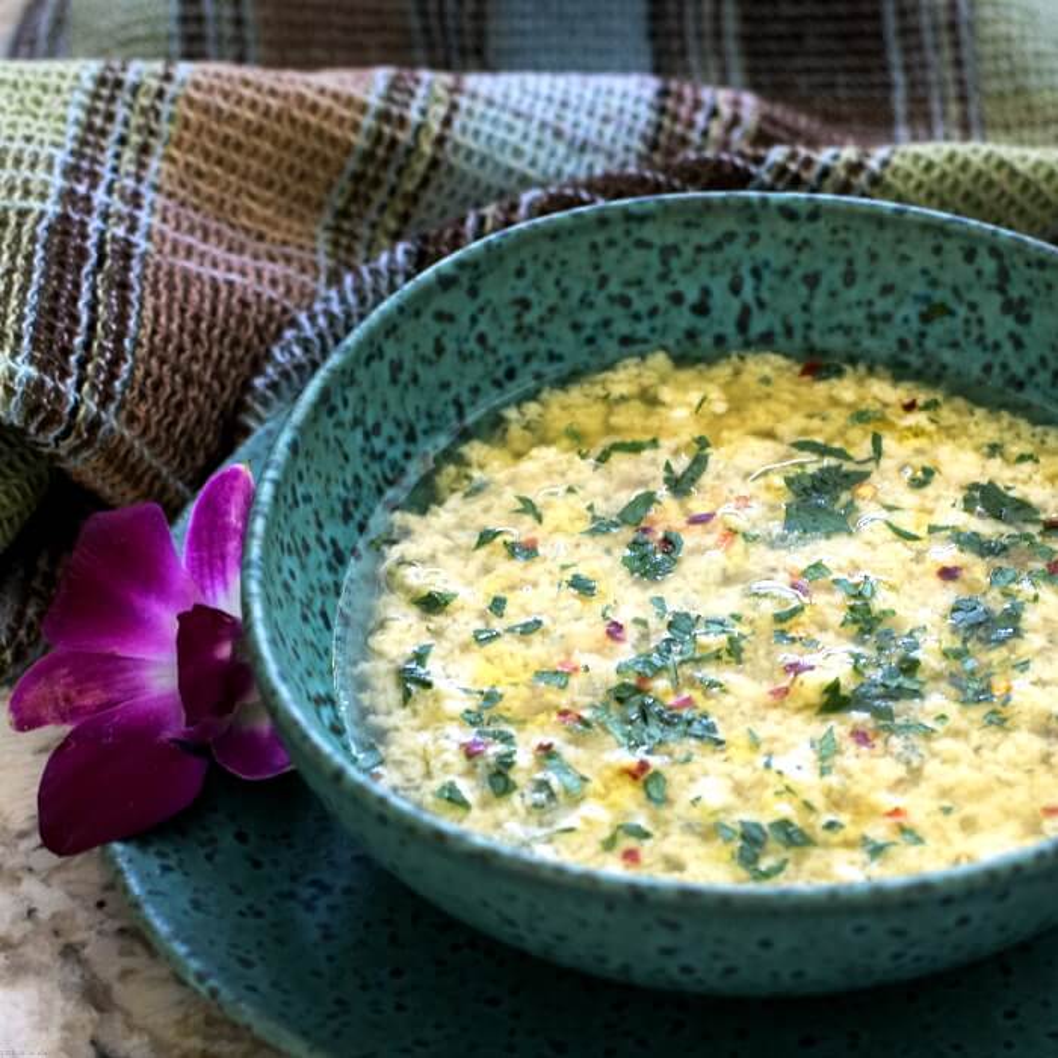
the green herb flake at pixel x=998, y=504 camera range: 45 centimetres.
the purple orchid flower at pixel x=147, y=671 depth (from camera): 43 centimetres.
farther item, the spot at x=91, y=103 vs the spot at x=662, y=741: The spot at x=91, y=103.
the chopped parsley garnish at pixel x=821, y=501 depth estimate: 45 centimetres.
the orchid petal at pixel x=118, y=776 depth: 42 centimetres.
